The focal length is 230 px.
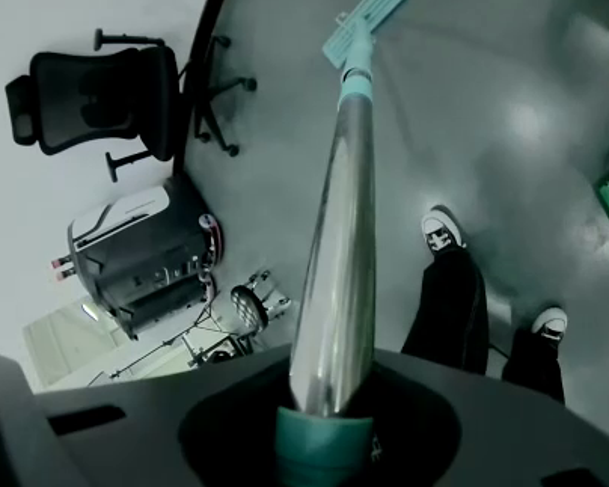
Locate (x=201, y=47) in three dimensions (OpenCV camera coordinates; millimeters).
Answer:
(-676, -1188, 1082)

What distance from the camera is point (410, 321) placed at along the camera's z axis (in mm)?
877

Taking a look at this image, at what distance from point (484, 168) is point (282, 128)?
82.1 cm

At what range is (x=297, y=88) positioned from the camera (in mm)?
822

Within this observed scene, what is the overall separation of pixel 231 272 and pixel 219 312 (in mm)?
1032

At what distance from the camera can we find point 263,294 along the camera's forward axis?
1678 mm

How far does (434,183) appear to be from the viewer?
62.1 cm

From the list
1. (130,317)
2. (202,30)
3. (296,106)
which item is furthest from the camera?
(130,317)

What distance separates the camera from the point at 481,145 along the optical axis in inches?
19.12

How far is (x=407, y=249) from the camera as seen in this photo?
30.39 inches

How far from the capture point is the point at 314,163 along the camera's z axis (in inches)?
35.92

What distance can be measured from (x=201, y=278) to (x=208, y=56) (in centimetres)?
199.3

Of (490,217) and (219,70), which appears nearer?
(490,217)

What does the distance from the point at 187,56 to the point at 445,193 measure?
1.636 m

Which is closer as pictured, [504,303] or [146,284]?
[504,303]

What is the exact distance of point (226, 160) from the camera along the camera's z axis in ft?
4.418

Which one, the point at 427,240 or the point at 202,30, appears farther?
the point at 202,30

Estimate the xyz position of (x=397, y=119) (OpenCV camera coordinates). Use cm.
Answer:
(28.9, -39.3, 62.3)

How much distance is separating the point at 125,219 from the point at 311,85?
5.010 ft

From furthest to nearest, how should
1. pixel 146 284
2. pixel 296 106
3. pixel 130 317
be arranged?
pixel 130 317, pixel 146 284, pixel 296 106

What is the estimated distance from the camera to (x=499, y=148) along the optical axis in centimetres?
45.4

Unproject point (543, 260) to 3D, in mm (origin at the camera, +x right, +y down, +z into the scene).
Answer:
(691, 63, 460)

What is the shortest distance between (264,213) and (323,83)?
74.8 centimetres
